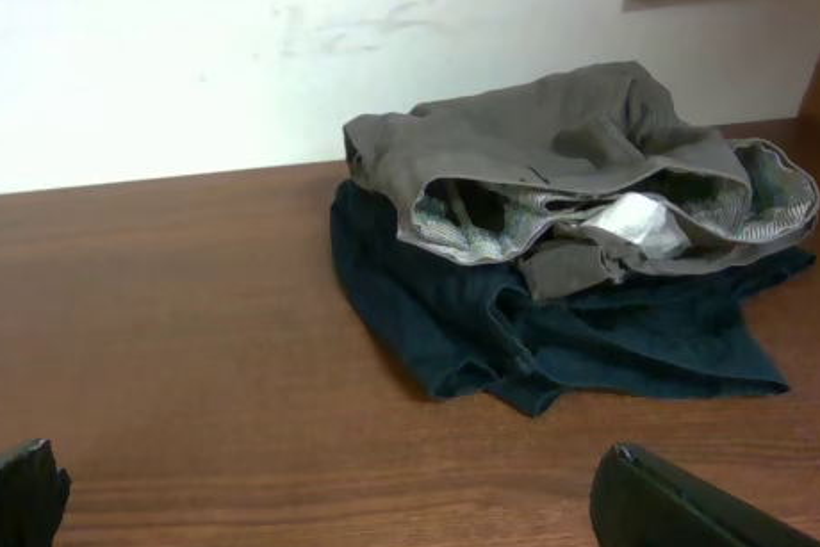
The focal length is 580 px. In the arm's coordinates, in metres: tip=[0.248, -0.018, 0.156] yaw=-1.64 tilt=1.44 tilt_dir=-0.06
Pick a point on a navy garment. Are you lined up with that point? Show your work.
Navy garment: at (646, 337)
Where the gripper would land if lowered straight down: below the picture
Gap right in the picture ~ 0.170 m
Gap up in the picture ~ 0.193 m
Picture right, in the arm's axes = (cos(yaw), sin(yaw)) = (cos(-1.64), sin(-1.64)) = (-0.069, -0.998)
Picture up, in the arm's axes = (-sin(yaw), cos(yaw)) = (0.998, -0.069)
Move = gap right * picture right + gap up * picture up = 0.170 * (-0.069, -0.998) + 0.193 * (0.998, -0.069) = (0.181, -0.183) m
Goal = tip + move = (0.248, -0.018) + (0.181, -0.183) = (0.429, -0.201) m
Distance to move = sqrt(0.181**2 + (-0.183)**2) = 0.257 m
Lined up (within 0.02 m)? 0.257 >= 0.02, so no
